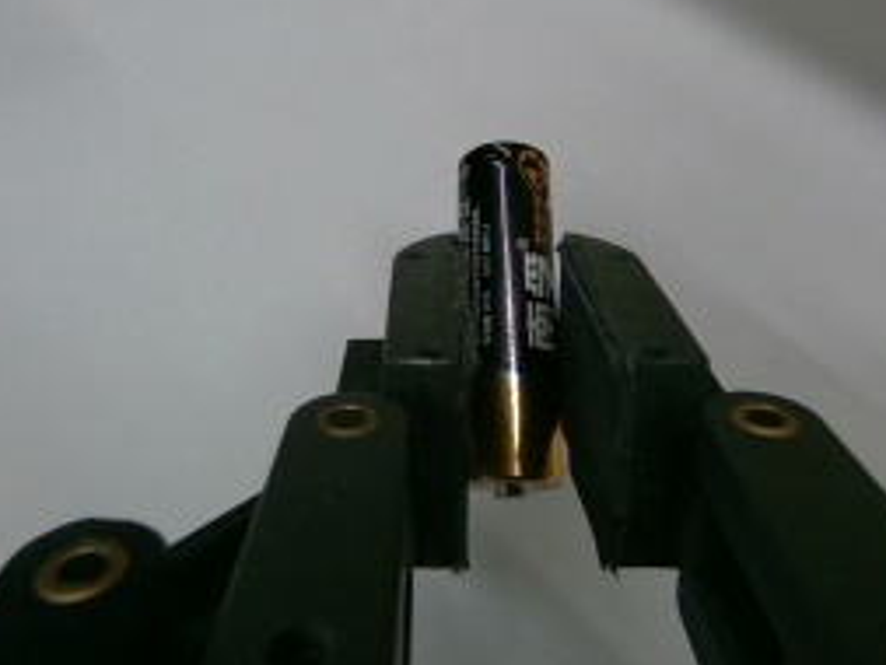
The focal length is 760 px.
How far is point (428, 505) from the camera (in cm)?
7.5
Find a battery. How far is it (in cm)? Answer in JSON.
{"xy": [509, 285], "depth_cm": 9.0}
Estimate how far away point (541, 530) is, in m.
0.123
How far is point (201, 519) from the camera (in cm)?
12.8
